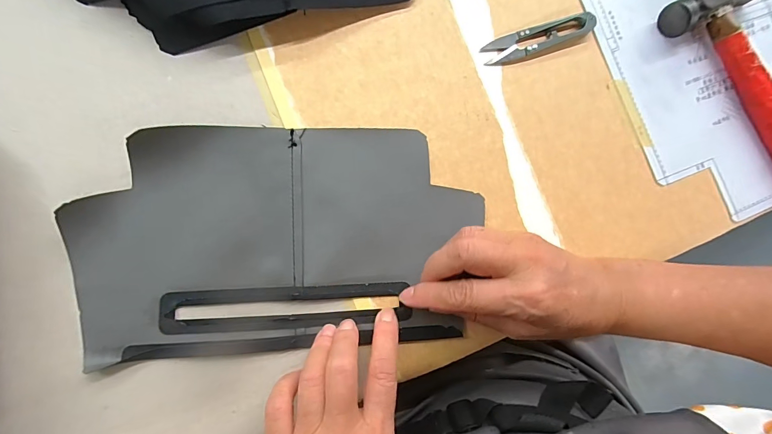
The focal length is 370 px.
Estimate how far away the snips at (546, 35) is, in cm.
31.4
